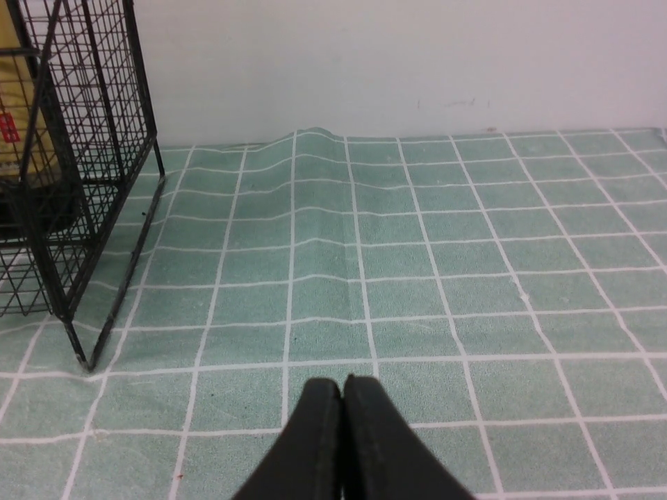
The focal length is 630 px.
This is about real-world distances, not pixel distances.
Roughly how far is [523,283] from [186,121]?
13.55 inches

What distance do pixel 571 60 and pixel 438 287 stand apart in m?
0.277

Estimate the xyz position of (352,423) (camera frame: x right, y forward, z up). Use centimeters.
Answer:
(0.3, 9.6, -2.7)

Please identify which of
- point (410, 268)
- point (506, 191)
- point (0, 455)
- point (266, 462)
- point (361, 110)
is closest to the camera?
point (266, 462)

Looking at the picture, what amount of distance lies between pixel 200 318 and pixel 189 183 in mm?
177

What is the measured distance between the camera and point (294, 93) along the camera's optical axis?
573 mm

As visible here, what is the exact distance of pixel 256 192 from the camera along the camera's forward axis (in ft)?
1.692

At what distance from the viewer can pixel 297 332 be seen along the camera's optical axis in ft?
1.237

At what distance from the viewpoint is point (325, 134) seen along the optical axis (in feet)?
1.917

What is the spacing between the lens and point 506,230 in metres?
0.464

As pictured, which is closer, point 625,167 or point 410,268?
point 410,268

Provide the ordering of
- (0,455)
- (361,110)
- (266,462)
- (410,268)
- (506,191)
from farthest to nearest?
(361,110), (506,191), (410,268), (0,455), (266,462)

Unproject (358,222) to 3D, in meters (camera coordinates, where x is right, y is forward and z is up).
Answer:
(0.019, 0.476, 0.021)

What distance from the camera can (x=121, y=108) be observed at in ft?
1.514

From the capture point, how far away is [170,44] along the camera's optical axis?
54.7 centimetres

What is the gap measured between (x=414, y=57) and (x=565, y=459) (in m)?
0.373

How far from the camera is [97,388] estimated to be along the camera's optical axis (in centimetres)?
34.3

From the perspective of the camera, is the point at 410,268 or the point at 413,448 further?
the point at 410,268

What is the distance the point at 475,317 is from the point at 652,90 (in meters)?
0.330

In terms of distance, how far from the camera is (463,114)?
58.7 cm

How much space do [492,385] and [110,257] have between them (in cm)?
27.4

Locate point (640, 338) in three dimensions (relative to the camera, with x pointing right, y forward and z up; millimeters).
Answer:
(176, 366, -51)

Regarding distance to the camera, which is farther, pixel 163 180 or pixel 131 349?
pixel 163 180
